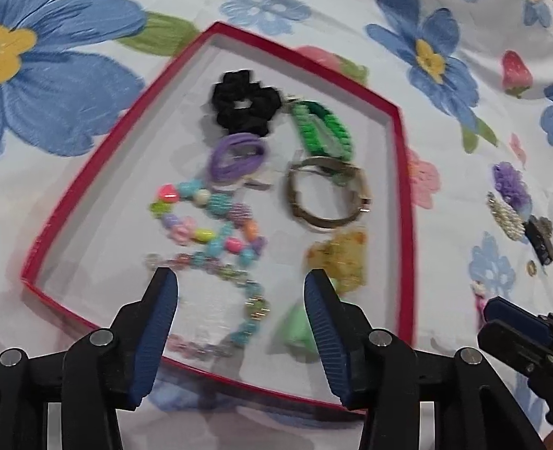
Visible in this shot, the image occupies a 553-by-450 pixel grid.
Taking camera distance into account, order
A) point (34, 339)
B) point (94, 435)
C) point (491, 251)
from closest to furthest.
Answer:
point (94, 435), point (34, 339), point (491, 251)

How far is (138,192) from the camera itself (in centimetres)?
18.0

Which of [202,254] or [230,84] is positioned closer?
[202,254]

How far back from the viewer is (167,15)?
25.6 cm

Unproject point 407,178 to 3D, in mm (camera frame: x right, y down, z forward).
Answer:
(112, -37, 258)

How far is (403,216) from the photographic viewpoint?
24.6cm

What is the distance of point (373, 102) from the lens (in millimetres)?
309

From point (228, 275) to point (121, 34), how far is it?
22.1 centimetres

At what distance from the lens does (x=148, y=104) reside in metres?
0.200

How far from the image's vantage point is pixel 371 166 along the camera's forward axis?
0.282 m

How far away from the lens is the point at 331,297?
0.103m

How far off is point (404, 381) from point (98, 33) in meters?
0.303

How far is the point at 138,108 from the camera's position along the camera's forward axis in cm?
18.4

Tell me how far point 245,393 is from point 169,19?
0.318 meters

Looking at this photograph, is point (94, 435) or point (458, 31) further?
point (458, 31)

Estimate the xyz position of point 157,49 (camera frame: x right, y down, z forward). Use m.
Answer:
(-0.100, -0.149, 0.233)

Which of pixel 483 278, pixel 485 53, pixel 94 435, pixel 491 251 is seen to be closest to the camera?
pixel 94 435

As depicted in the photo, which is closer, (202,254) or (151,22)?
(202,254)

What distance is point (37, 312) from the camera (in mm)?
122

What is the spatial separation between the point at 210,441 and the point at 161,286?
91mm

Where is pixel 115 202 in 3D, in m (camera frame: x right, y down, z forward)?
(-0.093, -0.012, 0.171)

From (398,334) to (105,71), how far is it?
281 mm

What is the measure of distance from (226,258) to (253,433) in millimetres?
101
